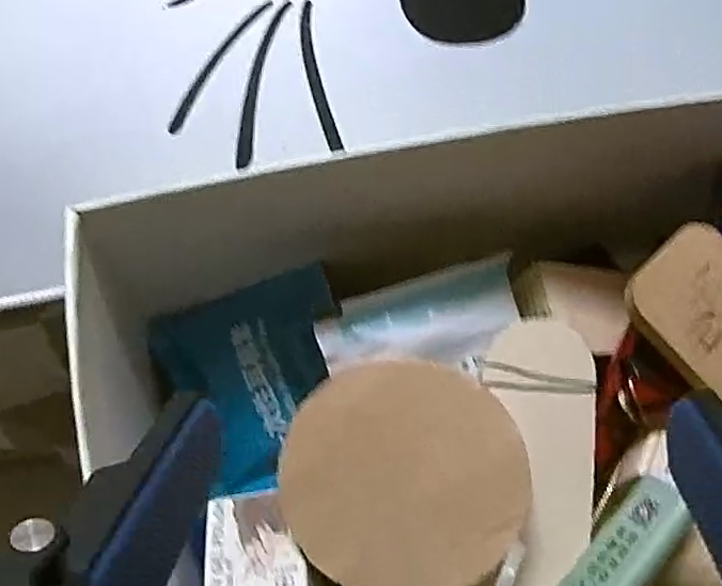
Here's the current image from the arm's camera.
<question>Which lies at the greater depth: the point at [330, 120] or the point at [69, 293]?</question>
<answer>the point at [330, 120]</answer>
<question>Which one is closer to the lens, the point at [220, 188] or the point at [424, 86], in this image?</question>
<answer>the point at [220, 188]</answer>
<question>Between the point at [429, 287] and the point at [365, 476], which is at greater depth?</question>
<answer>the point at [429, 287]</answer>
